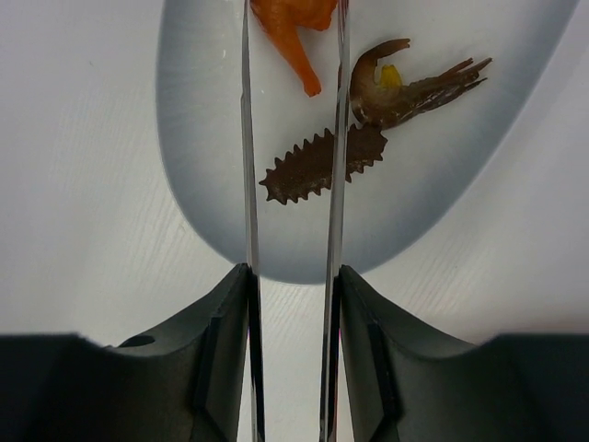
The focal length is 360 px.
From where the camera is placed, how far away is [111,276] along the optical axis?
0.892 feet

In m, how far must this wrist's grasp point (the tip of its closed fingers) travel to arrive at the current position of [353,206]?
0.092

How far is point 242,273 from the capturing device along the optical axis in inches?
5.10

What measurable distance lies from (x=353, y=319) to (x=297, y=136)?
0.505 feet

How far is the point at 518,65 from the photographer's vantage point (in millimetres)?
186

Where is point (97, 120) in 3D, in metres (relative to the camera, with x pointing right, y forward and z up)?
(-0.135, 0.240, 0.070)

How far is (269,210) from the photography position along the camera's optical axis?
232 millimetres

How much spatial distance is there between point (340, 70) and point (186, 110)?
93 millimetres

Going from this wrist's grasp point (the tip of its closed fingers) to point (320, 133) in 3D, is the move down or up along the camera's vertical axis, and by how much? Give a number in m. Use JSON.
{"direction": "up", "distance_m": 0.075}

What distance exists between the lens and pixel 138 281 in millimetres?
270

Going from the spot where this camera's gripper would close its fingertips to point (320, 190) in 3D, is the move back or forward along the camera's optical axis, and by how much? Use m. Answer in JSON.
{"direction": "forward", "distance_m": 0.060}

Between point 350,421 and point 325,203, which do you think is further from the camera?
point 325,203

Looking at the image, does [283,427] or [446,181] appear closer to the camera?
[446,181]

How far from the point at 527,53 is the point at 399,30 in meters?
0.067

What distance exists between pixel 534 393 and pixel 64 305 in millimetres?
330

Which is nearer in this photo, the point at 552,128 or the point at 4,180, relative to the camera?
the point at 552,128

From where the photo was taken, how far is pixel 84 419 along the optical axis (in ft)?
0.100

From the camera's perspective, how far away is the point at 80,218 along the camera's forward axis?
26.2 cm

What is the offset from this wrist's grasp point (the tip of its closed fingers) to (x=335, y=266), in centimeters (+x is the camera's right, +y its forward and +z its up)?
(2.4, 7.0, -0.6)

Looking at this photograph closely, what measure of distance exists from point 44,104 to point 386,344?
0.901ft

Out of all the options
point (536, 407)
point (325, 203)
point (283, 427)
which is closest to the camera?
point (536, 407)

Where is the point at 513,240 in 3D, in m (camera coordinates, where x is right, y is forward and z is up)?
(0.139, 0.232, -0.010)

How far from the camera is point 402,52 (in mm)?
203

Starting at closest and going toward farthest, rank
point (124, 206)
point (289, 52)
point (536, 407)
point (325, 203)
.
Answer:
point (536, 407) < point (289, 52) < point (325, 203) < point (124, 206)

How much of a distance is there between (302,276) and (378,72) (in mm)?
128

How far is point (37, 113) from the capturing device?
243 mm

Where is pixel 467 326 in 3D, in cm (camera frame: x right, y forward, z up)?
(11.9, 25.1, -7.1)
